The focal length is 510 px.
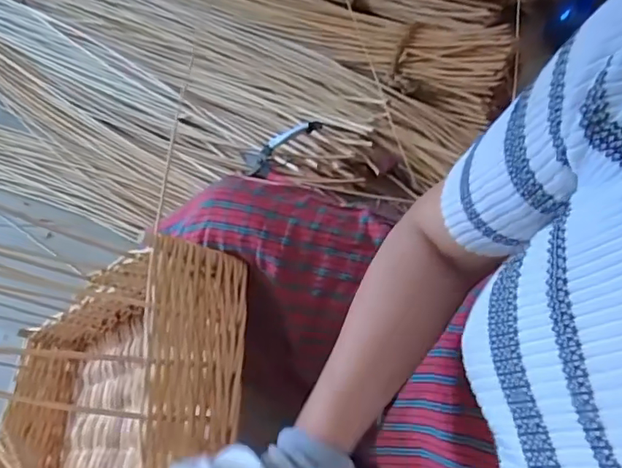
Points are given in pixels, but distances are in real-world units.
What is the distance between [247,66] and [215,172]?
10.40 inches

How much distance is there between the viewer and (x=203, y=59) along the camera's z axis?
115.4 centimetres

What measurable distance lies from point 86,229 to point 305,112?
1.674 ft

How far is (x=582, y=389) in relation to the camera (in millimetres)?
244

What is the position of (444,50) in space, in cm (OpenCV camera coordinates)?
(27.7, -38.0, 106.5)

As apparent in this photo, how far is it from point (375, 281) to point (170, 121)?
82.8 centimetres

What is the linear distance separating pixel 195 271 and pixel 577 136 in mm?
401

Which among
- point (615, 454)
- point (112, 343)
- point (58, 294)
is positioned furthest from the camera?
point (58, 294)

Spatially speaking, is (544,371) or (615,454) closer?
(615,454)

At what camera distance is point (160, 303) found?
51.7cm

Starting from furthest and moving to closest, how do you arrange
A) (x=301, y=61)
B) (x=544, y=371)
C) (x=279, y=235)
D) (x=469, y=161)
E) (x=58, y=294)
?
(x=301, y=61)
(x=58, y=294)
(x=279, y=235)
(x=469, y=161)
(x=544, y=371)

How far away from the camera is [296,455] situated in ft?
1.146

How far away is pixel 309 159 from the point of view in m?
1.024

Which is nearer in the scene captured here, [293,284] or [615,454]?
[615,454]

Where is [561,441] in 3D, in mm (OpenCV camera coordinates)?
(124, 102, 255)

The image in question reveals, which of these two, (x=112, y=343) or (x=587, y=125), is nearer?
(x=587, y=125)

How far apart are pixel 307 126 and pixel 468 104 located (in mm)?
332

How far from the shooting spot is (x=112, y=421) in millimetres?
761

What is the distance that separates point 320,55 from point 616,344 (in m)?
1.004

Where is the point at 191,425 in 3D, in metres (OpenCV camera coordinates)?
(-0.115, 0.184, 0.496)

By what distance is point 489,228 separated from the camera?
0.352 meters

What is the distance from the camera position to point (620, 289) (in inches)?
9.07

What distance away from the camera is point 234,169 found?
103.7 cm
